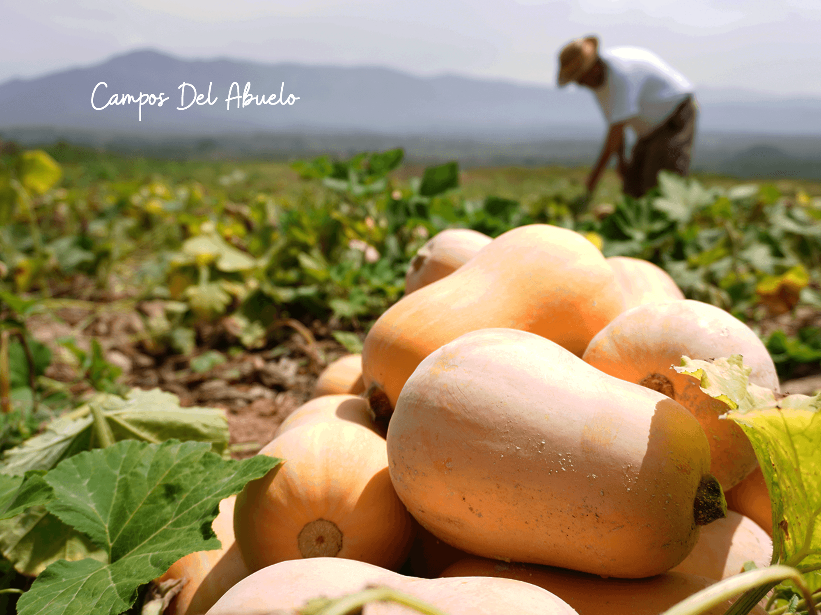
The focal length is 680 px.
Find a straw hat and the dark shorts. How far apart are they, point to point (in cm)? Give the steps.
Straw hat: at (577, 59), depth ~ 359.0 cm
Dark shorts: at (661, 151), depth ~ 360.2 cm
Offset in the image plane ~ 66.0 cm
Depth offset = 360.2 - 359.0 = 1.2 cm
Distance = sqrt(offset in the image plane**2 + depth offset**2) = sqrt(66.0**2 + 1.2**2) = 66.0 cm
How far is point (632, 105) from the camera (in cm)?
360.0
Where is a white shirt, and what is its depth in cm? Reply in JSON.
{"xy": [639, 88], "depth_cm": 360.7}
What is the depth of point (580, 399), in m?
1.236
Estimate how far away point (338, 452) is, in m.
1.362
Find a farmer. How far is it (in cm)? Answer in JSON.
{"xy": [635, 108], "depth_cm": 360.4}
